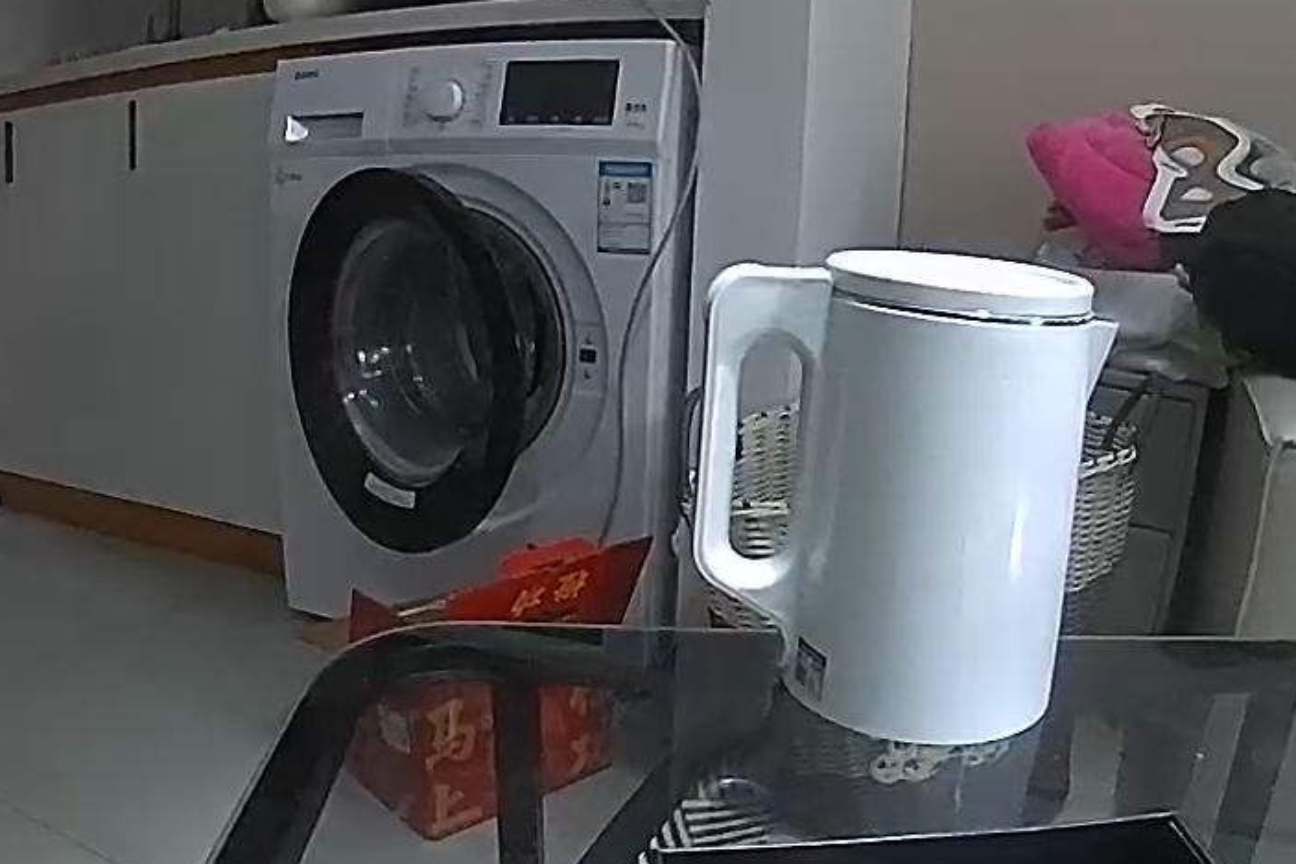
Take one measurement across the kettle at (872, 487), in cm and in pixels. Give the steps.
Physical size ≈ 18.2 cm
Edge pixels: (701, 459), (1072, 521)
Size in pixels = √((1072 - 701)² + (521 - 459)²) = 376 px
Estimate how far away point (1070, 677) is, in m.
0.609
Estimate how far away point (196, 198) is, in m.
1.611
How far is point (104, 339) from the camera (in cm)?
180.8
